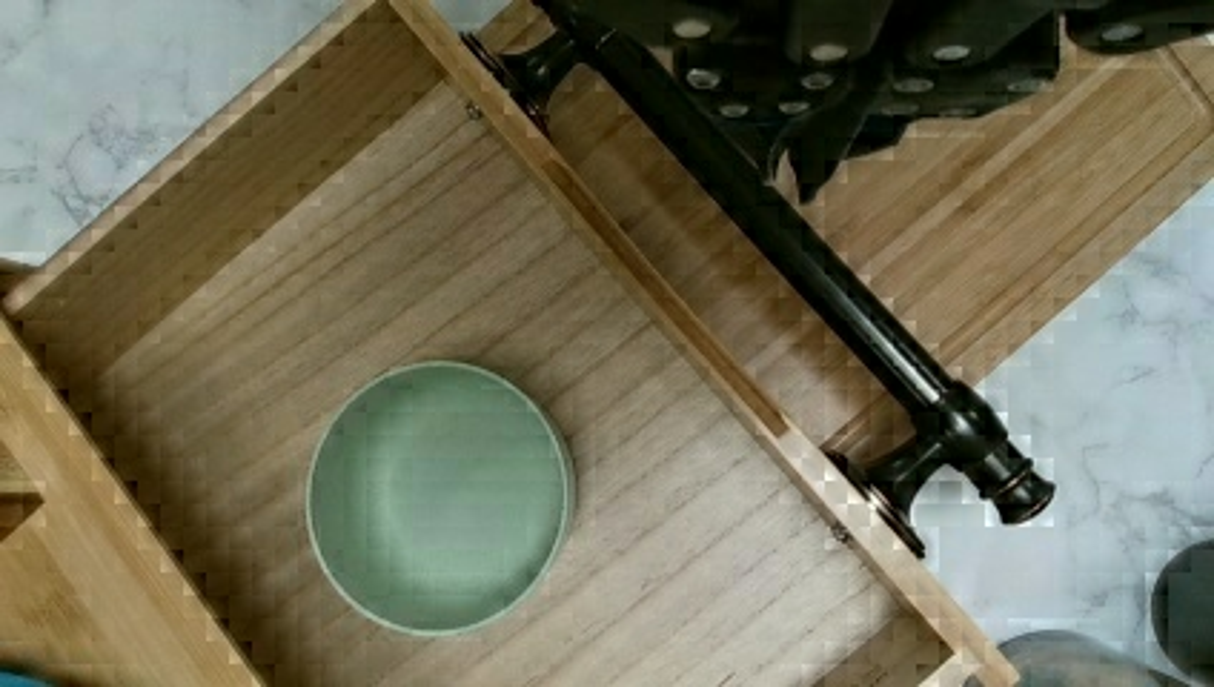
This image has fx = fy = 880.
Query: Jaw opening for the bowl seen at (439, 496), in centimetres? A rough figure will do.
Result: About 12 centimetres across.
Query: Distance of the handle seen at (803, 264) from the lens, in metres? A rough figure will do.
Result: Estimated at 0.36 metres.
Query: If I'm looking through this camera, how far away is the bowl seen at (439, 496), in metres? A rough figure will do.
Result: The bowl seen at (439, 496) sits about 0.42 metres away.
